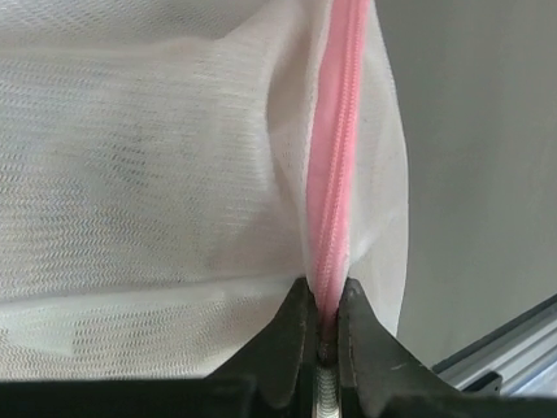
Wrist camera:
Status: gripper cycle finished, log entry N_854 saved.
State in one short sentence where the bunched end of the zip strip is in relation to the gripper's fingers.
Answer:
The bunched end of the zip strip is between the gripper's two dark fingers.
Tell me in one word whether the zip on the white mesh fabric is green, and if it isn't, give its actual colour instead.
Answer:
Pink
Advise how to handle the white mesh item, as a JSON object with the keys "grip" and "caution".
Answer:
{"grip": "pinch a gathered fold of the fabric firmly but gently", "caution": "avoid snagging or tearing the thin mesh"}
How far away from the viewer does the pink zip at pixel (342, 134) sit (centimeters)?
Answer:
Somewhere near 12.5 cm.
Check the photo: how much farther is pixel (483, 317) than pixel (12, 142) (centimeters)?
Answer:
Close to 27.1 cm.
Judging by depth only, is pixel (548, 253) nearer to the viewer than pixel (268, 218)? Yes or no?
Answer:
No.
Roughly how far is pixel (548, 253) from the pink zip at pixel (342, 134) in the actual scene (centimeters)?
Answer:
That's roughly 41.0 cm.
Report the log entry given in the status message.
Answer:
Log entry N_854
